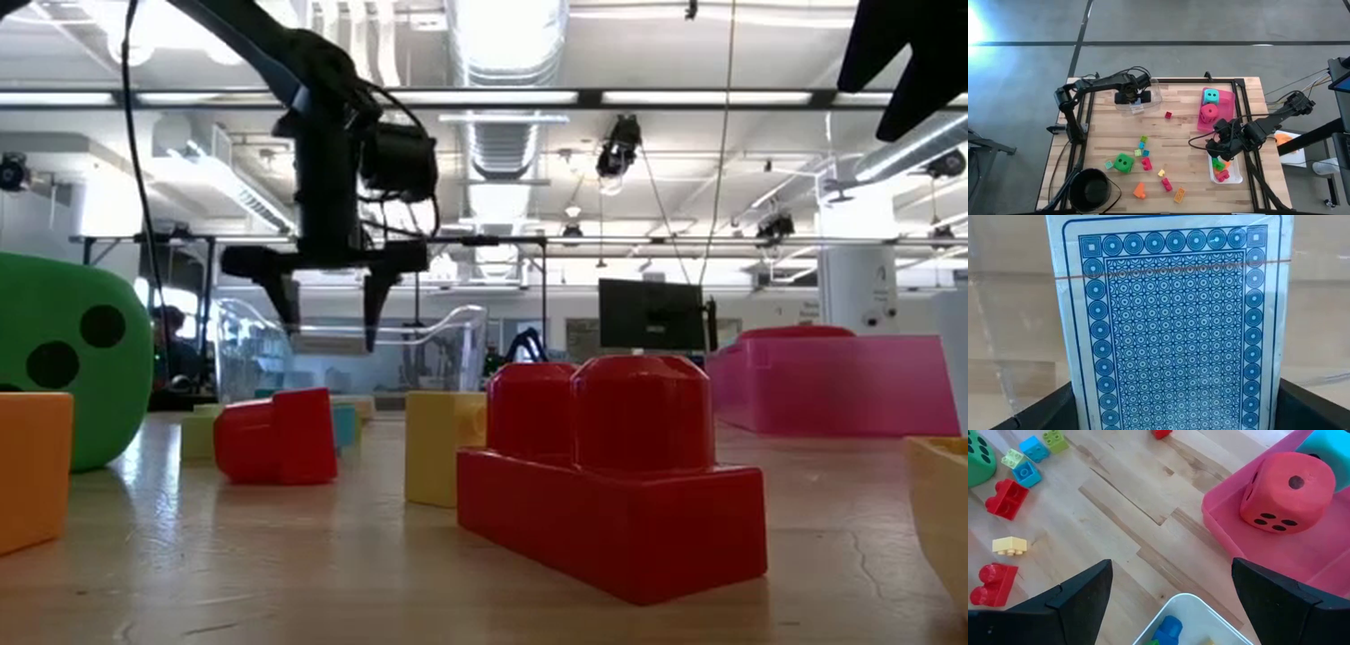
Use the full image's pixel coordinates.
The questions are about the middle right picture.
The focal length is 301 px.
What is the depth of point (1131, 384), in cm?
8.6
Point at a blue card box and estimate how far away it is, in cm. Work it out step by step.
Position in the image: (1174, 340)
Opposite edges: (1065, 345), (1284, 331)
Span in the image = sqrt((1284 - 1065)^2 + (345 - 331)^2) = 219 px
True span: about 6.1 cm
Depth = focal length * true span / span in the image = 301 * 6.1 / 219 = 8.4 cm
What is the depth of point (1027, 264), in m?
0.161
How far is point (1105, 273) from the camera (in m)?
0.077
